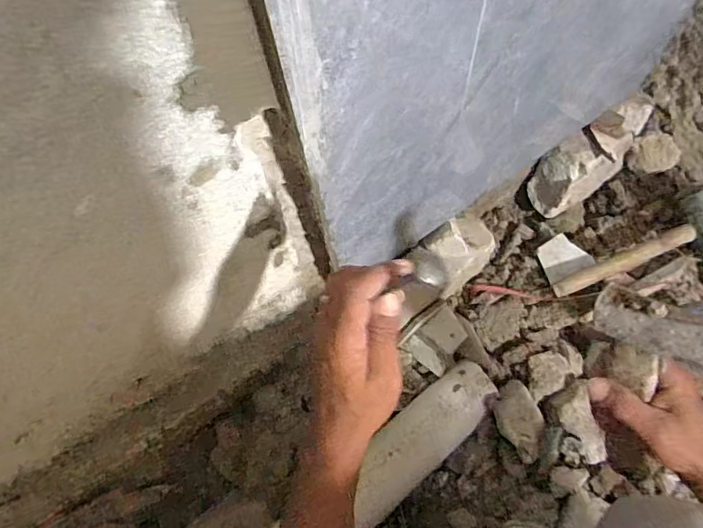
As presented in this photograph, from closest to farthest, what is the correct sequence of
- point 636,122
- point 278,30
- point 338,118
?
point 278,30, point 338,118, point 636,122

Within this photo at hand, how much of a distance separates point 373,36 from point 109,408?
1.540 ft

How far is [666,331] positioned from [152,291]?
0.404 m

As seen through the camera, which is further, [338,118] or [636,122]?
[636,122]

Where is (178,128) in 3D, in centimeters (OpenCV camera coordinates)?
(-10.6, -8.4, 30.5)

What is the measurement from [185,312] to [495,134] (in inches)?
15.44

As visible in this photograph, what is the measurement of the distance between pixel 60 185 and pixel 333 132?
0.586 feet

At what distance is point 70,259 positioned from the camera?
1.123ft

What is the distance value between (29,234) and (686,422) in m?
0.471

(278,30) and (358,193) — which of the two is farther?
(358,193)

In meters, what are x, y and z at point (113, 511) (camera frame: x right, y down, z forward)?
(-0.327, 0.344, 0.708)

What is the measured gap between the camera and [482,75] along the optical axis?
1.402 feet

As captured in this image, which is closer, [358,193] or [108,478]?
[358,193]

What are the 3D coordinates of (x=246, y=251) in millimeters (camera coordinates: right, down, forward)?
(-97, -12, 467)

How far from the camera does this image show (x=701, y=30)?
2.092ft

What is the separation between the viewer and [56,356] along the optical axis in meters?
0.426

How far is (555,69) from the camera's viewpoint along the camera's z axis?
51.2cm

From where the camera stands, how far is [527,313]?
0.731 metres

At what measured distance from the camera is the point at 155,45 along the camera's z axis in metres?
0.255

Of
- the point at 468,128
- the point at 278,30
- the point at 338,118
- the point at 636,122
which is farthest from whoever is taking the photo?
the point at 636,122

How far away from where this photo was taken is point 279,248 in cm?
50.3

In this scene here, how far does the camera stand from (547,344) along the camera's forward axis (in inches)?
27.30

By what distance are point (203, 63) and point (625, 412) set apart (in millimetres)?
383
